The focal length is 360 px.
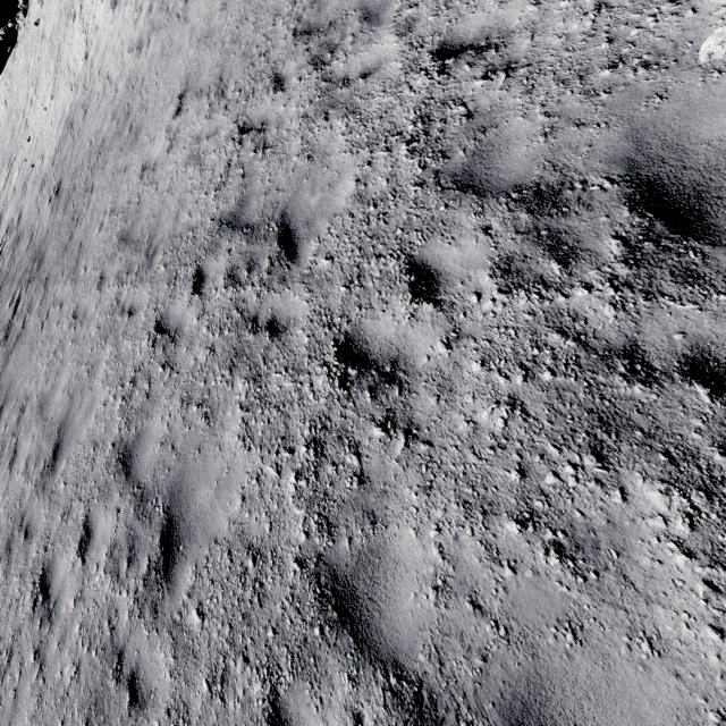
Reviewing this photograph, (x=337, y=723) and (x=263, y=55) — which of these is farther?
(x=263, y=55)

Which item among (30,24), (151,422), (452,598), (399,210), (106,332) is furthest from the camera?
(30,24)

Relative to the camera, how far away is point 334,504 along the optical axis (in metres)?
3.32

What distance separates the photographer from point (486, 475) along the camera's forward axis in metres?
2.73

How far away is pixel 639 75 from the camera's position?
3203 mm

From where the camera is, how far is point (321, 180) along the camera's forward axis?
17.0 ft

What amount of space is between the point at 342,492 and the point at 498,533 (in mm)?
1375

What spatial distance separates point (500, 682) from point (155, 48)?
17.9 metres

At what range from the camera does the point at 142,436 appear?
5.33 m

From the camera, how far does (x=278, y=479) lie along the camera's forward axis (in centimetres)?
375

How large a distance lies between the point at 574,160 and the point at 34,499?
9.34 metres

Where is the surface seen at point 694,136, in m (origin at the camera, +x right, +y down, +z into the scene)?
(2.55, -1.74, 2.79)

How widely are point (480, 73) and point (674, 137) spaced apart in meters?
2.35

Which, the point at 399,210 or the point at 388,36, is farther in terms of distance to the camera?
the point at 388,36

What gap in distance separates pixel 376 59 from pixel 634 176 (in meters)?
4.38

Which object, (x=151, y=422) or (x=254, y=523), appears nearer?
(x=254, y=523)

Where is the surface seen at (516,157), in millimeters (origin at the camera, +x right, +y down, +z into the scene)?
(1514, -2028, 3576)

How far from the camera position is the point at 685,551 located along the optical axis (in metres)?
2.05

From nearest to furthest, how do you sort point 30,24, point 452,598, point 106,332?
1. point 452,598
2. point 106,332
3. point 30,24

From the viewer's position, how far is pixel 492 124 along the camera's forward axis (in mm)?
3885

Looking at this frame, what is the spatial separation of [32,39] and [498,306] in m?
46.1

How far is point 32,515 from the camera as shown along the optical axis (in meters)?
6.26

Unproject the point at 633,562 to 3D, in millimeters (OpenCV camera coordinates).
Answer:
(1601, 1178, 2148)
